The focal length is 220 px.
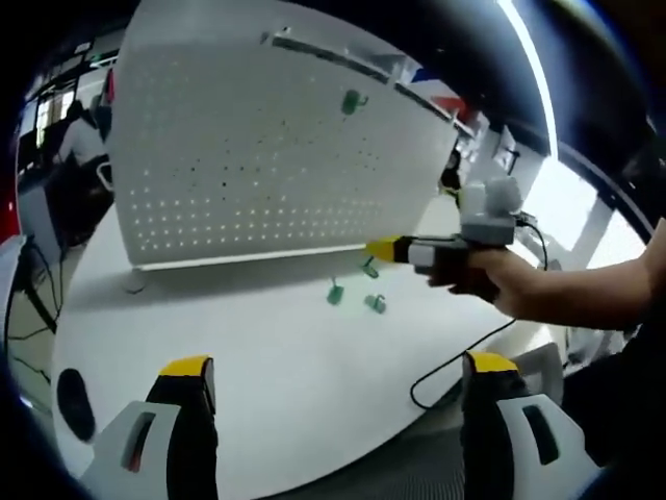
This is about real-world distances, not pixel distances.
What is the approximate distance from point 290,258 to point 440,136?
46.2 centimetres

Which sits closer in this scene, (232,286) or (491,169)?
(232,286)

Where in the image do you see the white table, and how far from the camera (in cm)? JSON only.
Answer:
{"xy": [281, 354], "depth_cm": 27.7}

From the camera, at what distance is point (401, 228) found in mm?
600

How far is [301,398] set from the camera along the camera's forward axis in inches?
9.18

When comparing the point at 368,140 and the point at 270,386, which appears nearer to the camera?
the point at 270,386

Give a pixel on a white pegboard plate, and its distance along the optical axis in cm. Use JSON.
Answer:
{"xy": [260, 156], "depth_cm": 30.1}

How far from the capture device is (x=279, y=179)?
343 mm

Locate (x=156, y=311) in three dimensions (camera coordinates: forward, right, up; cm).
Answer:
(25.1, -27.8, -8.8)

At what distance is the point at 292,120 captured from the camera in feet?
0.940

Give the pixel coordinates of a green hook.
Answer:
(369, 268)

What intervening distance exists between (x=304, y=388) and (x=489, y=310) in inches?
20.50

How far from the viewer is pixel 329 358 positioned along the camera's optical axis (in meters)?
0.292

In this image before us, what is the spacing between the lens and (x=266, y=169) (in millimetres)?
320

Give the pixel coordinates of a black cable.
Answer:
[437, 370]

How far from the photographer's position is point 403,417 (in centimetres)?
23.4

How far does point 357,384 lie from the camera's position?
0.267 m

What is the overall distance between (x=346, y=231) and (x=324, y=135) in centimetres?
22.7

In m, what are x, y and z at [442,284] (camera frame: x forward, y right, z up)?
(0.256, 0.135, -0.038)

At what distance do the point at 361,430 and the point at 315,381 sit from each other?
91 mm

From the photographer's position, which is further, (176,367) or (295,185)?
(295,185)
